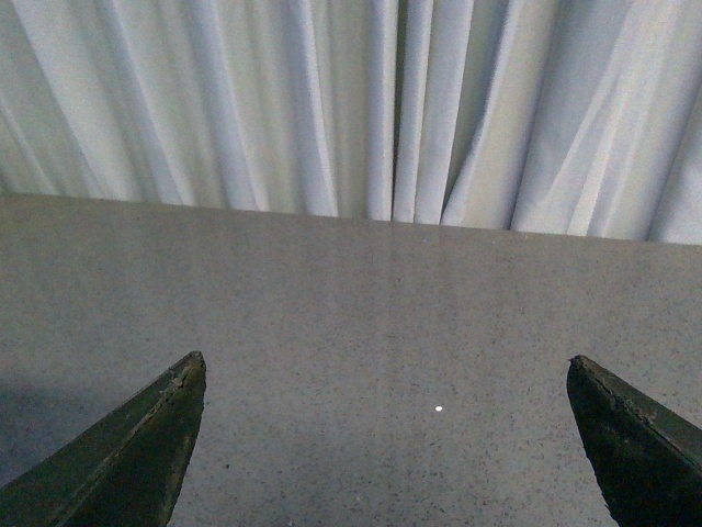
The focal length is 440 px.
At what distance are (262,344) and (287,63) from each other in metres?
0.379

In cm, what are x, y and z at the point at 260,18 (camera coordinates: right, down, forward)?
(-11.9, -32.7, 56.6)

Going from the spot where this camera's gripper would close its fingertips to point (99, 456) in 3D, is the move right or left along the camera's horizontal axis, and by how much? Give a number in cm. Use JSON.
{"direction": "left", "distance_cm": 4.7}

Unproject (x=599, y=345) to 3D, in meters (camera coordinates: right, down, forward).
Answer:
(0.251, 0.077, 0.438)

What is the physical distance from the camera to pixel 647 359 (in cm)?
42.0

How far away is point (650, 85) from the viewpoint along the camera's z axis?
0.497 metres

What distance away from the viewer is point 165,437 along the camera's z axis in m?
0.080

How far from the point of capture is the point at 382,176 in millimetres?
635

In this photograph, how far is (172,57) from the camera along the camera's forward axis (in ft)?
2.060

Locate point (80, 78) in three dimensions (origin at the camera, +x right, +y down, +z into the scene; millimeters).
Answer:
(-422, -296, 674)

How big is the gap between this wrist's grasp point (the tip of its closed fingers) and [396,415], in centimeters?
29.5

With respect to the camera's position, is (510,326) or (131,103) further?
(131,103)

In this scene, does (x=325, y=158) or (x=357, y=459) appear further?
(x=325, y=158)

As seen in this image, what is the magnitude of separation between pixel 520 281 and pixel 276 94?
41.8 cm

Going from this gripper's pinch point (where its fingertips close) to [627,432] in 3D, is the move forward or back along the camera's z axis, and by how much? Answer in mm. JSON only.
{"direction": "back", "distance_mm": 21}

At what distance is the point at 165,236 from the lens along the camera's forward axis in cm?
67.3

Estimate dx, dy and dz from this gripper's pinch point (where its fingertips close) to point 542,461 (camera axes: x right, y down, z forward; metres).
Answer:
(0.139, 0.126, 0.233)

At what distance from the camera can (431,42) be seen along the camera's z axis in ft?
1.678

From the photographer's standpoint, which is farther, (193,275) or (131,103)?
(131,103)

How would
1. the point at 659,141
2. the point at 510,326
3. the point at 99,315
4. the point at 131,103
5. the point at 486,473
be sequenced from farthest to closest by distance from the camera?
the point at 131,103 > the point at 659,141 > the point at 99,315 > the point at 510,326 > the point at 486,473

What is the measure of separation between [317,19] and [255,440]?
486 millimetres

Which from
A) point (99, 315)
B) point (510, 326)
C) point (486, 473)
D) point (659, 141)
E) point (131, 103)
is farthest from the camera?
point (131, 103)

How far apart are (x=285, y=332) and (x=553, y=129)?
40.4cm

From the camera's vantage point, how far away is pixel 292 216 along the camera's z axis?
72.0cm

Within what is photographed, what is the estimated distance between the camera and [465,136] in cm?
57.7

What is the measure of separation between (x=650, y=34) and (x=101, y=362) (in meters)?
0.664

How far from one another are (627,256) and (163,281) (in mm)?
614
